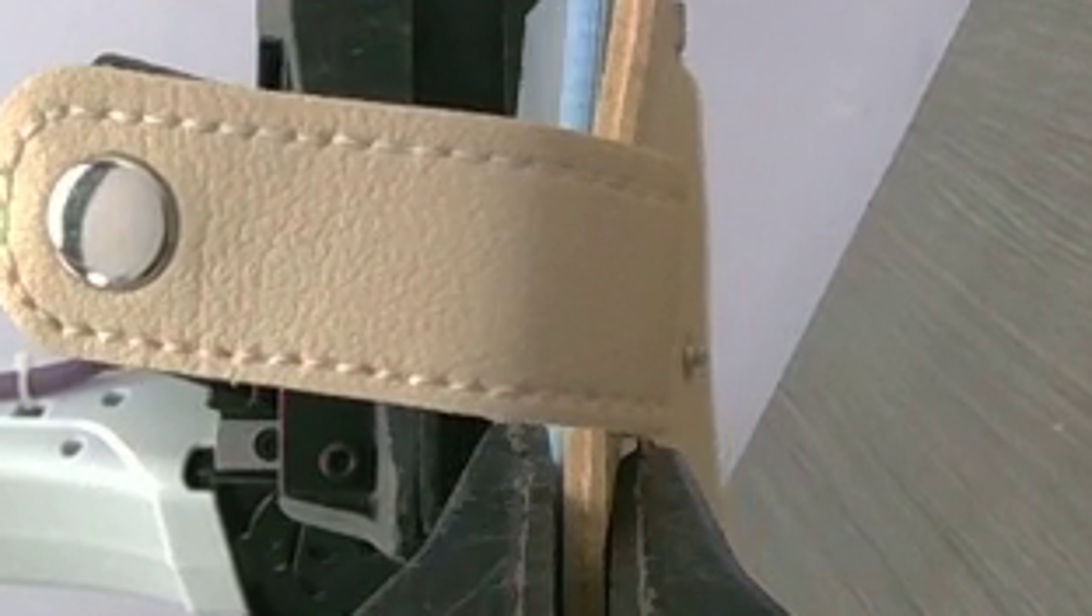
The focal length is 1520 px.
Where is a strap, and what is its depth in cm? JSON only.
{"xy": [425, 257], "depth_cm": 10.7}
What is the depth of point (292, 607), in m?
0.393
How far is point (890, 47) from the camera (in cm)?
78.8
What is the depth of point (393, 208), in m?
0.107
